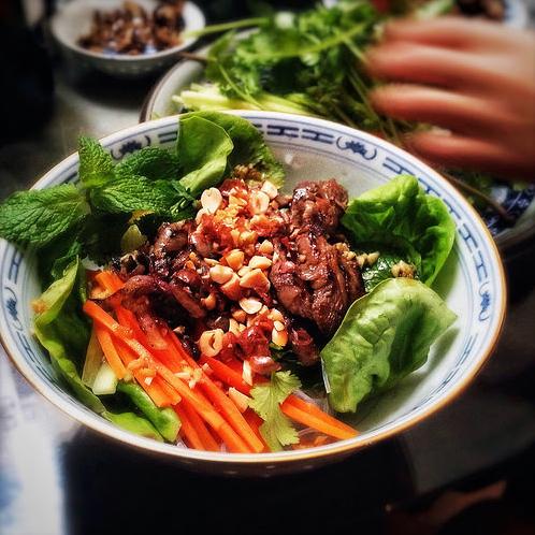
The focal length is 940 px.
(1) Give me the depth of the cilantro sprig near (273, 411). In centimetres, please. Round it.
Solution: About 34cm.
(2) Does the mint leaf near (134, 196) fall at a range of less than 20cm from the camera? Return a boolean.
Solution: False
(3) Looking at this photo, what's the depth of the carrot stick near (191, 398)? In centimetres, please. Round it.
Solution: About 34cm.
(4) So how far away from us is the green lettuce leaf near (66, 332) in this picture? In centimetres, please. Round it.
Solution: About 35cm.
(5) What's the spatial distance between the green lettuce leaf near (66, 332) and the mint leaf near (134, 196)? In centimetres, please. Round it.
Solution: About 6cm.
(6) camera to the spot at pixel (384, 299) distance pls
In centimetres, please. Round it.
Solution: About 35cm.
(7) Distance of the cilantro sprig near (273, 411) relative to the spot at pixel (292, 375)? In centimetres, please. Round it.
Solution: About 2cm.
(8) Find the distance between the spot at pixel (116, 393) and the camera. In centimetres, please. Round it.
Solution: About 35cm.
